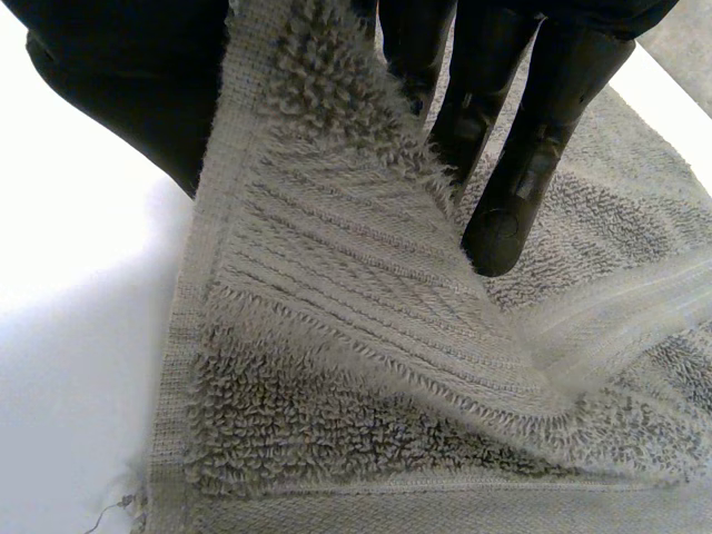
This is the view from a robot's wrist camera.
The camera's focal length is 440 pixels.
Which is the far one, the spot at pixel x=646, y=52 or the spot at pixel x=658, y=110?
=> the spot at pixel x=646, y=52
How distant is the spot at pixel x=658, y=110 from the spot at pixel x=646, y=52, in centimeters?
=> about 16.1 centimeters
